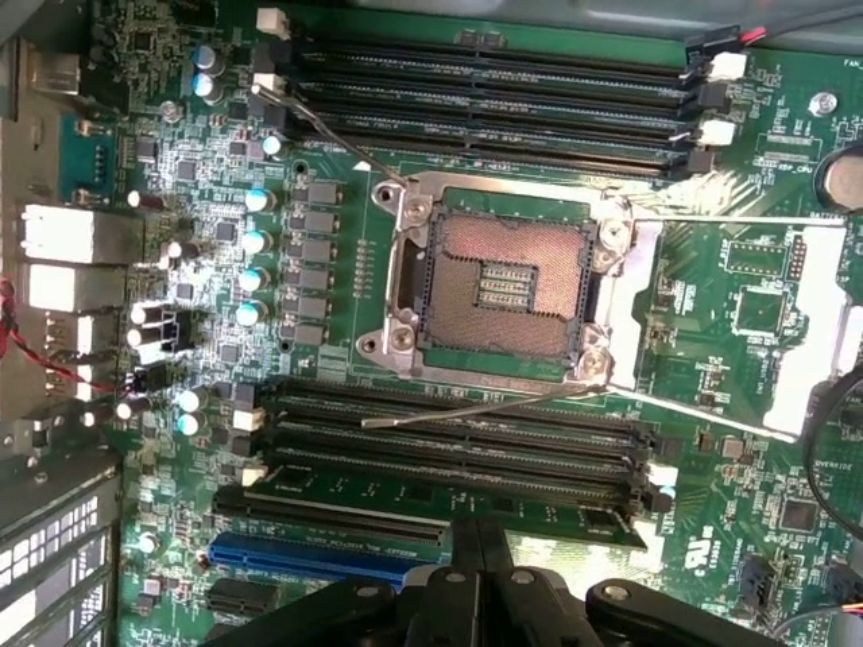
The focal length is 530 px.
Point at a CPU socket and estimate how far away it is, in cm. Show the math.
Pixel: (500, 278)
Endpoints: (424, 276), (585, 294)
Size in pixels = √((585 − 424)² + (294 − 276)²) = 162 px
True size ≈ 5.9 cm
Distance from the camera = focal length × true size / size in pixels = 530 × 5.9 / 162 = 19.3 cm
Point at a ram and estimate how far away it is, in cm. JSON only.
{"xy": [403, 485], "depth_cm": 19.7}
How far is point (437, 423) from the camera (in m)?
0.203
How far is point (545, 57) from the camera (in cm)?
18.3
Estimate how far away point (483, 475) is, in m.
0.205
